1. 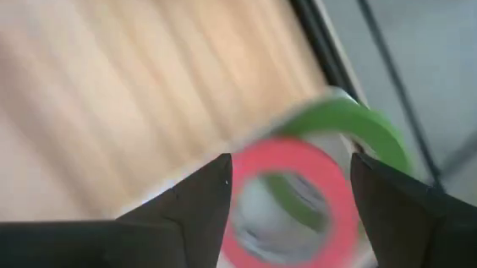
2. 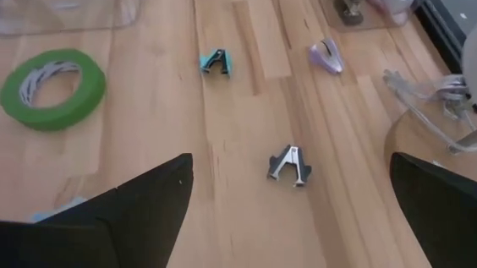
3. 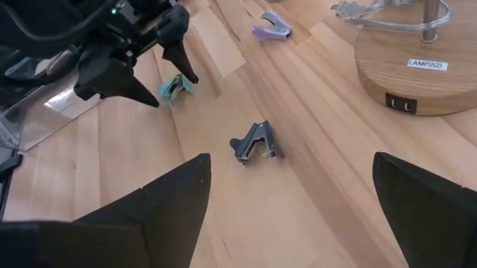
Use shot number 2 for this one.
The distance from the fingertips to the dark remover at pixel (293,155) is 24 centimetres.
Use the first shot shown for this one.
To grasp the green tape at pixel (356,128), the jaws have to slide right.
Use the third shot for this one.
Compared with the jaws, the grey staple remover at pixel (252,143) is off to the left.
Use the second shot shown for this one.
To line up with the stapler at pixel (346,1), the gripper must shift right.
